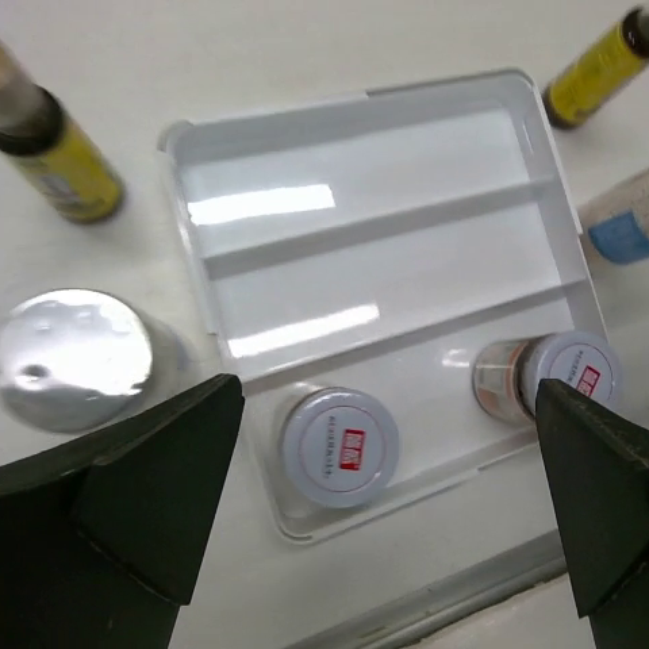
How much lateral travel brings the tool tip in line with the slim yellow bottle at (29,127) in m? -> left 0.164
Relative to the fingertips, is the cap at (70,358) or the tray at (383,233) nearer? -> cap
